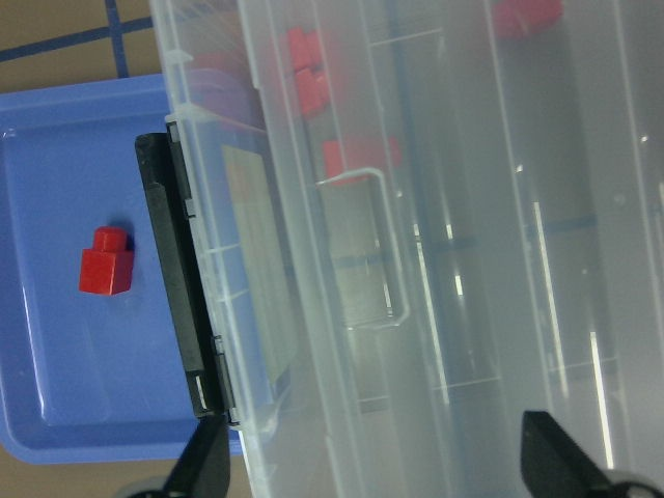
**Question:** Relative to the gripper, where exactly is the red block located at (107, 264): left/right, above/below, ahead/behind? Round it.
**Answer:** Left: 21 cm / up: 2 cm / forward: 25 cm

